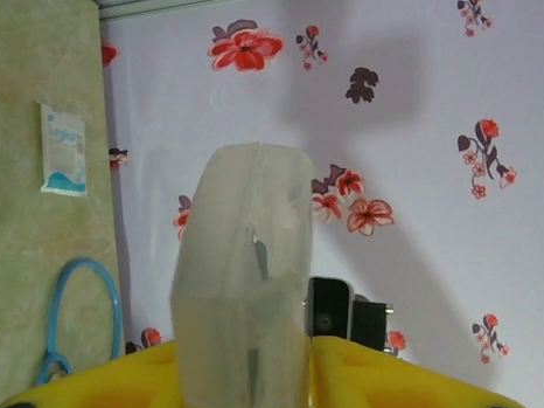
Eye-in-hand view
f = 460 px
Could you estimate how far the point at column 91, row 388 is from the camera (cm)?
~7.0 cm
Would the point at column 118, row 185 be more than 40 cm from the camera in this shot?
yes
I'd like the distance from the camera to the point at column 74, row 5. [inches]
~24.0 in
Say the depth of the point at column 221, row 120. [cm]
~72.2 cm
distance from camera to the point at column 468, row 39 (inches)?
~26.9 in
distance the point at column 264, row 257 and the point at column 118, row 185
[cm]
~71.8 cm
